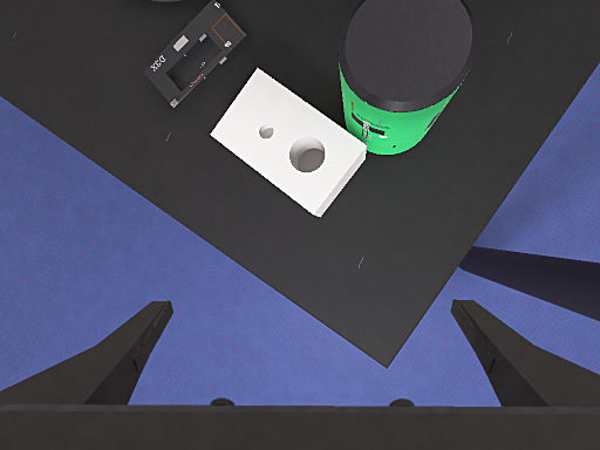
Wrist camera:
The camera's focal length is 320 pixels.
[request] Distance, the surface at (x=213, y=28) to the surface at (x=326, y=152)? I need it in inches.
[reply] 6.8
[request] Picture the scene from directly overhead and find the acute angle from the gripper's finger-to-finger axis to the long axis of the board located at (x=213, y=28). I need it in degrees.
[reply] 40
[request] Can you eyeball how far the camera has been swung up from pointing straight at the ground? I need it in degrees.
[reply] 10
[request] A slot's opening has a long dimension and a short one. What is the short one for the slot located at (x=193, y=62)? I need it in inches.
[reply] 1.0
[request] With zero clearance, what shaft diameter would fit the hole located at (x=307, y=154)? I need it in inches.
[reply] 1.1
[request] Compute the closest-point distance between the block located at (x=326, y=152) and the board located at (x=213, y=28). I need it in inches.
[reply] 2.0
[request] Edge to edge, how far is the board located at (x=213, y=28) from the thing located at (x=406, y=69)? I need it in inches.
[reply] 4.3
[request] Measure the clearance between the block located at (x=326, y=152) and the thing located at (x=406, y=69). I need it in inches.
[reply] 0.2
